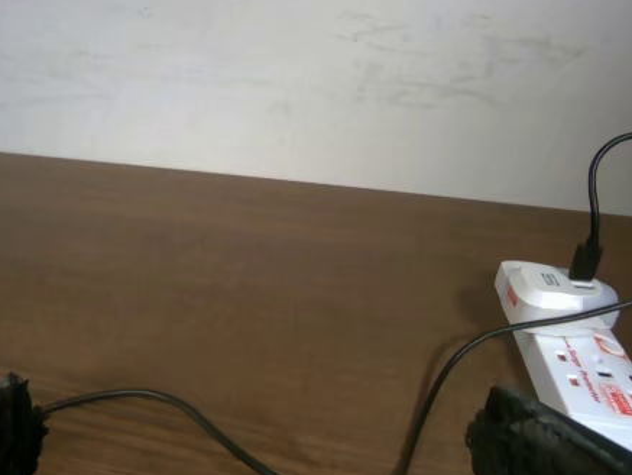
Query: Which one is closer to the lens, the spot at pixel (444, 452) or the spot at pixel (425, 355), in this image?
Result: The spot at pixel (444, 452), by the look of it.
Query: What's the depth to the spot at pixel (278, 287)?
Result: Approximately 42.1 cm.
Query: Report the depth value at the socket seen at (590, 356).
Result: That's 34.4 cm.
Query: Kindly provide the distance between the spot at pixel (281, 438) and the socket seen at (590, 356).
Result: I get 22.0 cm.
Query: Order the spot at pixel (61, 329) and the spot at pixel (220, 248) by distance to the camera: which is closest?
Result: The spot at pixel (61, 329) sits closer.
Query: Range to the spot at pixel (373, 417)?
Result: Estimated at 30.8 cm.
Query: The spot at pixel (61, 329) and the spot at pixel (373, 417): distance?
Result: I'd say 24.0 cm.
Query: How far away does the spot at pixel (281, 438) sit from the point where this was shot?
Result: The spot at pixel (281, 438) sits about 28.6 cm away.
